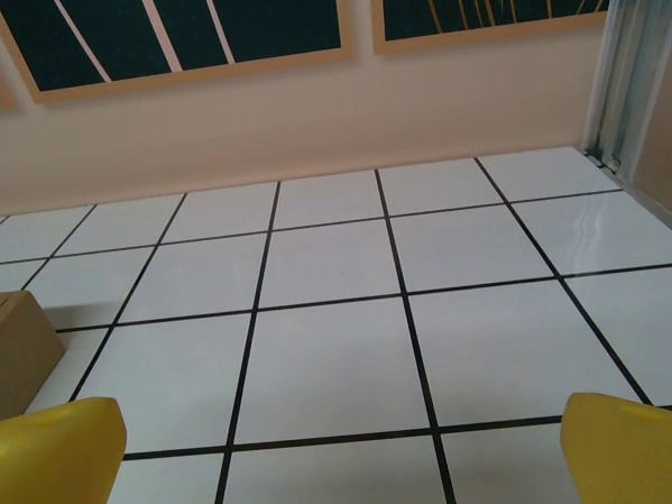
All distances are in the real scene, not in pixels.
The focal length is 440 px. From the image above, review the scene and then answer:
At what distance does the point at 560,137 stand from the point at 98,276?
1.552ft

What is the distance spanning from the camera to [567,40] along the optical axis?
1.404ft

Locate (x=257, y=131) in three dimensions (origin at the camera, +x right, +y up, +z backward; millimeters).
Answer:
(-83, 127, -467)

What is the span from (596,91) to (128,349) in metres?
0.49

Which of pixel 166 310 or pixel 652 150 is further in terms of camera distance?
pixel 652 150

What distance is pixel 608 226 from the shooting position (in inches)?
12.77

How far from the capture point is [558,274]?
0.29m

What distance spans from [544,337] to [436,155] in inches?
10.97

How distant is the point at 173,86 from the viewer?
1.449ft

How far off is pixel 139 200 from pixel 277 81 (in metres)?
0.19

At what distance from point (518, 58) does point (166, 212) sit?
0.38m

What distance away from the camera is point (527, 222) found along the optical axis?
1.117 ft

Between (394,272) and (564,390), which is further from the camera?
(394,272)

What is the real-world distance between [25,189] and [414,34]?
45.3 centimetres

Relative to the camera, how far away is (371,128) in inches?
18.42

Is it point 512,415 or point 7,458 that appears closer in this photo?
point 7,458

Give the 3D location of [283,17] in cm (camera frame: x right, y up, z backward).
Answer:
(-4.9, 21.8, -41.2)

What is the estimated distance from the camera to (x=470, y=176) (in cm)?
41.5

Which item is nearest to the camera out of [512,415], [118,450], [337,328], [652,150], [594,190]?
[118,450]

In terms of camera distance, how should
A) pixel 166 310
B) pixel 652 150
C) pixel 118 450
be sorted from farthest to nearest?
1. pixel 652 150
2. pixel 166 310
3. pixel 118 450

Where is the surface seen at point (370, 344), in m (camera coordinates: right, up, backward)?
(0.020, -0.054, -0.258)

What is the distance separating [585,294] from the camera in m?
0.27

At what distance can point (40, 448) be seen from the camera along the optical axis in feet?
0.23
